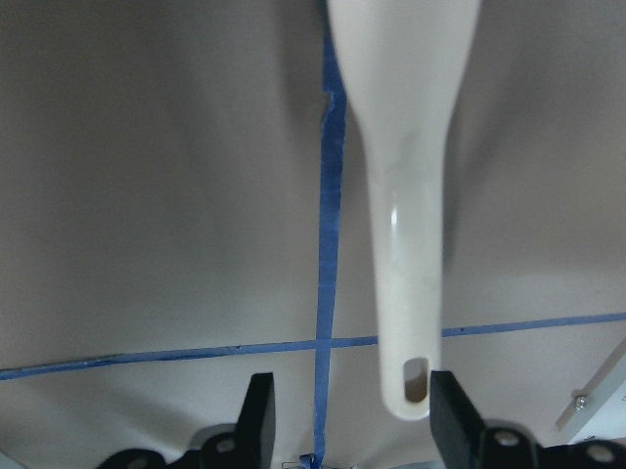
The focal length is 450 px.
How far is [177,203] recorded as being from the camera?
0.206 m

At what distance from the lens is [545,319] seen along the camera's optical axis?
1.009 ft

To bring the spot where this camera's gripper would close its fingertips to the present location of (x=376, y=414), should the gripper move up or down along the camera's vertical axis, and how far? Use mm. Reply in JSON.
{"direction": "down", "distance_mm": 91}

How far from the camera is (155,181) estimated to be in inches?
7.73

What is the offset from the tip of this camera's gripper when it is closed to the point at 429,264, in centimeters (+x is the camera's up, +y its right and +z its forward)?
(4.4, 4.3, 6.0)

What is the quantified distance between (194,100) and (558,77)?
147 mm

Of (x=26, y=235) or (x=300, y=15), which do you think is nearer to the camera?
(x=300, y=15)

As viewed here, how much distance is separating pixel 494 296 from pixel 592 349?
127mm

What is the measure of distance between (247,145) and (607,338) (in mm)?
308

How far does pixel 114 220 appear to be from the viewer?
0.208 meters

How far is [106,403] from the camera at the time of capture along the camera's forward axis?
31.4 cm

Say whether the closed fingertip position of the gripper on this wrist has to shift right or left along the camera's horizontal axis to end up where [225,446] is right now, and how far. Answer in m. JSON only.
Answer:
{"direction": "left", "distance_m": 0.034}

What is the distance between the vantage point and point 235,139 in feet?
0.613

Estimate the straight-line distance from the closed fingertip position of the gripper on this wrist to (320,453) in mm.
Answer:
299

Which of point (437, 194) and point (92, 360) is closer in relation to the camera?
point (437, 194)

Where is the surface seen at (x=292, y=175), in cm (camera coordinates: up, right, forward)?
(2.7, -1.0, 20.2)

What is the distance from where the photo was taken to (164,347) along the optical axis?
278 mm

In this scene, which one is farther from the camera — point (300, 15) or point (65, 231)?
point (65, 231)

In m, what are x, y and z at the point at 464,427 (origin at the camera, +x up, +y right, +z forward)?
(-0.053, 0.041, 0.124)

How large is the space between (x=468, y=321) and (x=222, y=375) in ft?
0.550

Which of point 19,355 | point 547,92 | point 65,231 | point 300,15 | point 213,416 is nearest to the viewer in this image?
point 300,15

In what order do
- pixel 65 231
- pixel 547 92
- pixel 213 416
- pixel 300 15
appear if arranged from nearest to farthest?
pixel 300 15, pixel 547 92, pixel 65 231, pixel 213 416

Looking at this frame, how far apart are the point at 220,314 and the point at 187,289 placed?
2.8 cm

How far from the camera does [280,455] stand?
0.411 m

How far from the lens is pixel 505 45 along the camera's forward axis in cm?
17.3

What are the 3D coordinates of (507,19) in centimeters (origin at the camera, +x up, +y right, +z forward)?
(8.0, 7.0, 16.6)

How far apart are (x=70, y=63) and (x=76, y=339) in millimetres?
168
